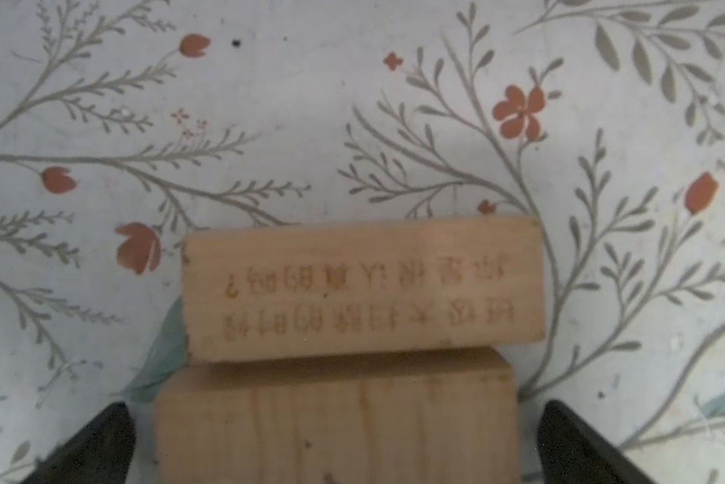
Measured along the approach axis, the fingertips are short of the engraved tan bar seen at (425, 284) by 6 mm.
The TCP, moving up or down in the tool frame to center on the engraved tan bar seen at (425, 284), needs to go 34 mm up.
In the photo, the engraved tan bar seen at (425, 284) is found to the right of the gripper.
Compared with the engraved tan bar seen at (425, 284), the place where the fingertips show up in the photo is lower.
